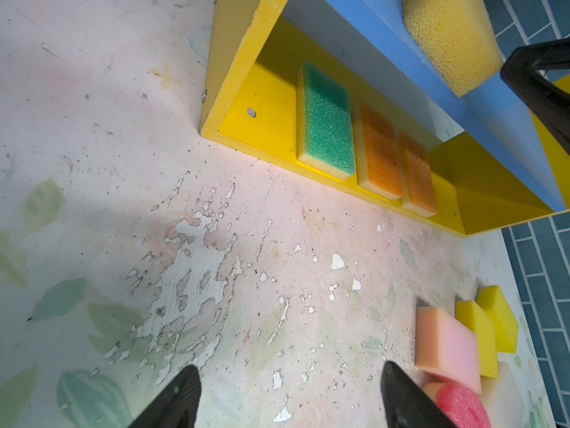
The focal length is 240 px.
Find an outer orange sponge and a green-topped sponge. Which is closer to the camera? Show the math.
Outer orange sponge: pixel (378, 169), depth ≈ 30.6 cm
Green-topped sponge: pixel (325, 128), depth ≈ 26.4 cm
Comparison: 26.4 < 30.6
Closer to the camera: green-topped sponge
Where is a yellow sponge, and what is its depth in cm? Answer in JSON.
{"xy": [491, 300], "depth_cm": 42.7}
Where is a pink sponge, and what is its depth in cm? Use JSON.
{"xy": [457, 400], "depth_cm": 27.2}
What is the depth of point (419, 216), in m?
0.38
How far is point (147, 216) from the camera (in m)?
0.18
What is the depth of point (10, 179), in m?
0.14
